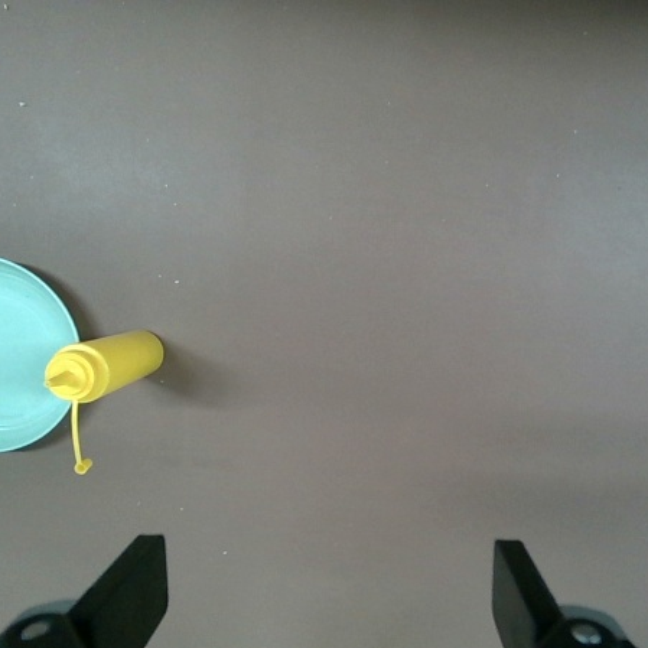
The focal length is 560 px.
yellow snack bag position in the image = not in frame
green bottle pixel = no green bottle in this image
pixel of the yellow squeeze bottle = <104, 365>
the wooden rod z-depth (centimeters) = no wooden rod in view
